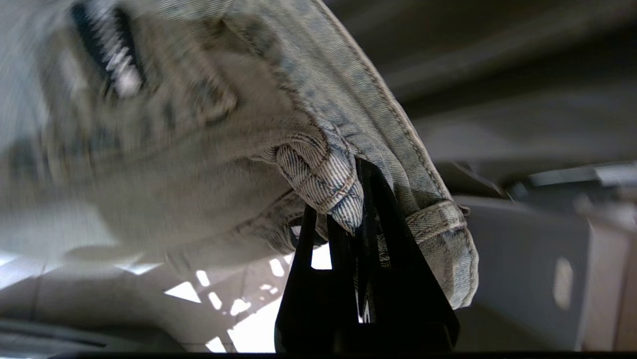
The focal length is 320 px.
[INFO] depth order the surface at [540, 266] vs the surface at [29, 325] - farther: the surface at [540, 266]
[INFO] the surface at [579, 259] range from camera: 575mm
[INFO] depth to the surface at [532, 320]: 621mm
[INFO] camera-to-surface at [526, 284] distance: 626mm
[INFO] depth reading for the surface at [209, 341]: 620mm
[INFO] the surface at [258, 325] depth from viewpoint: 655mm
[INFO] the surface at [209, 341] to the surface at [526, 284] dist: 635mm
